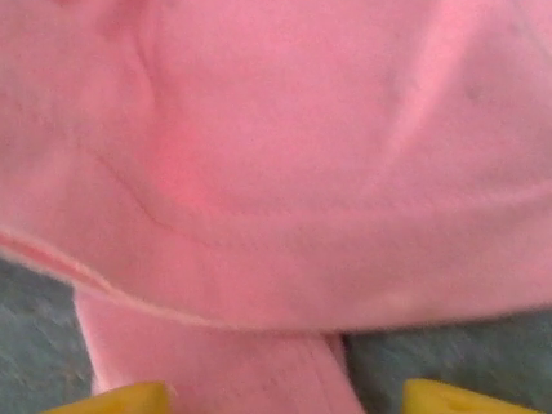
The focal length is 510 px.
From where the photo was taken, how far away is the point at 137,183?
111 millimetres

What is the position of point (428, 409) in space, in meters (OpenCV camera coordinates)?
(0.024, 0.032, 0.078)

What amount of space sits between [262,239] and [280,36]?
0.04 meters

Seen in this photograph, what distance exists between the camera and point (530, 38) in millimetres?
85

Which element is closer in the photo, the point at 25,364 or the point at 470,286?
the point at 470,286

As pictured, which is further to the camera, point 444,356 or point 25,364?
point 25,364

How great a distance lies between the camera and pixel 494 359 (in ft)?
0.31

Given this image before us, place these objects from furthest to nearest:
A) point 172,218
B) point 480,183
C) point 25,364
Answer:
point 25,364 → point 172,218 → point 480,183

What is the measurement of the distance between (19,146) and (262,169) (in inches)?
1.96

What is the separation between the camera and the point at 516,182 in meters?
0.09

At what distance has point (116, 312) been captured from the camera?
4.46 inches

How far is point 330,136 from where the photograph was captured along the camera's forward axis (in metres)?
0.10

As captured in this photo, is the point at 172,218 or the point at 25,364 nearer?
the point at 172,218

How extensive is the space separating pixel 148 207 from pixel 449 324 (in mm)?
68

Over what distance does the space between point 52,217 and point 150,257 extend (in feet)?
0.07

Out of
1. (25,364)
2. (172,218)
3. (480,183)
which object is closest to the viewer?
(480,183)

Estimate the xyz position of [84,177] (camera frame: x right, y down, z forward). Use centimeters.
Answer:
(-4.0, -0.6, 10.6)

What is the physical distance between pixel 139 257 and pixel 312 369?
0.04 meters

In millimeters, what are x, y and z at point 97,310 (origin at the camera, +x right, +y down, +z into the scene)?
(-41, 24, 116)

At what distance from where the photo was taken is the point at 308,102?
10.5cm

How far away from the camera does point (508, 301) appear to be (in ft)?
0.30

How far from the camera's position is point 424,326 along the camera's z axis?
0.329ft

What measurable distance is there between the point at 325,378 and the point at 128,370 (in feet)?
0.14
